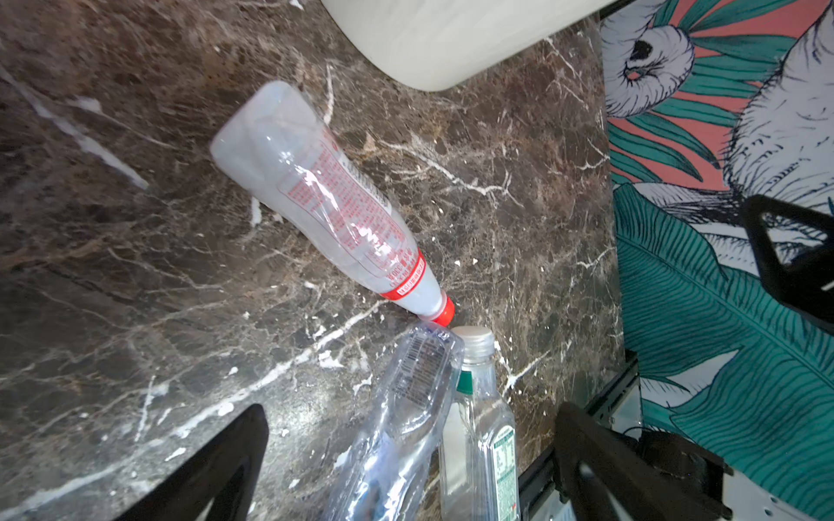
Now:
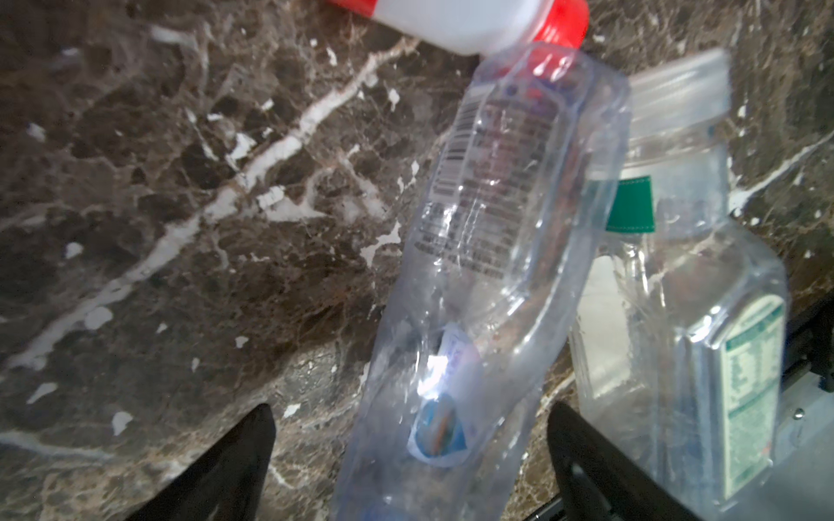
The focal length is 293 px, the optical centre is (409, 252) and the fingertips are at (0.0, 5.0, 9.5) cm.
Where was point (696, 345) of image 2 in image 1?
[485, 446]
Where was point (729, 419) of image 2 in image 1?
[497, 484]
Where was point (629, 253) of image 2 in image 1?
[467, 402]
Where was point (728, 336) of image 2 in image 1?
[494, 441]
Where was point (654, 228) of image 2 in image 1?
[473, 392]
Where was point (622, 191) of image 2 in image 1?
[462, 375]
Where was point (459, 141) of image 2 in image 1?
[412, 352]
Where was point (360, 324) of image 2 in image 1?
[343, 428]
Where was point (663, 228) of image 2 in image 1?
[476, 393]
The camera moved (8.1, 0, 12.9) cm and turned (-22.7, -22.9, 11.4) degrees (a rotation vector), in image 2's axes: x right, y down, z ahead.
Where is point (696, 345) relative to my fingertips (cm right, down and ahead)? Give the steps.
Match in image 1: (485, 446)
Lens distortion: small
With the camera's turn undone = (485, 446) rotated by (22.7, 22.9, -11.4) degrees = (637, 300)
Shift in x = 637 − 696 = -59 px
Pixels from centre = 637 − 409 = 228 px
Depth = (focal length × move right − pixels from centre × move ahead) / shift = (293 × 8.1 − 228 × 12.9) / (-59) = (2373.3 − 2941.2) / (-59) = -567.9 / (-59) = 9.6 cm
Right of the camera ≈ 9.4 cm
Down from the camera ≈ 2.9 cm
From the fingertips = (right, down, depth) − fingertips = (9.4, 2.9, 9.6) − (0.0, 5.0, 9.5) = (9.4, -2.1, 0.1) cm
Would the fingertips close on that exact spot? no
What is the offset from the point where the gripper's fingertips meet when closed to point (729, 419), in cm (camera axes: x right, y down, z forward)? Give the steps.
Match in image 1: (497, 484)
Lens distortion: small, but non-square pixels can throw off triangulation
Depth by eye ≈ 10.0 cm
Right of the camera ≈ 10.9 cm
Down from the camera ≈ 5.3 cm
From the fingertips = (right, down, depth) − fingertips = (10.9, 5.3, 10.0) − (0.0, 5.0, 9.5) = (10.9, 0.3, 0.5) cm
Would the fingertips close on that exact spot? no
